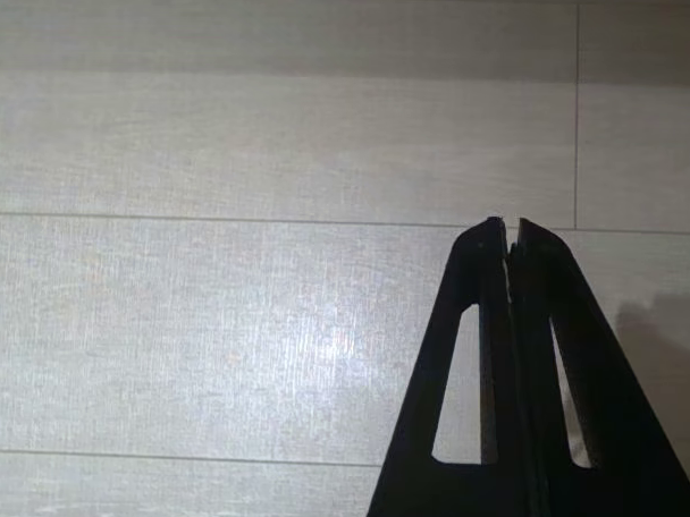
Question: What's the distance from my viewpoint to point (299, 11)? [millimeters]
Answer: Around 646 millimeters.

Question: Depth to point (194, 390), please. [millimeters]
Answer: Around 623 millimeters.

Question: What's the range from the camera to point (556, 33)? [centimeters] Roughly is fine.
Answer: Around 61 centimeters.

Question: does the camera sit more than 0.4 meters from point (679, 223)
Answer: Yep.

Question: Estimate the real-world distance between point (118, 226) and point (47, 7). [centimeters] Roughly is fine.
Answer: Around 20 centimeters.

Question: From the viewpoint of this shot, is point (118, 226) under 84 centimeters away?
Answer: Yep.

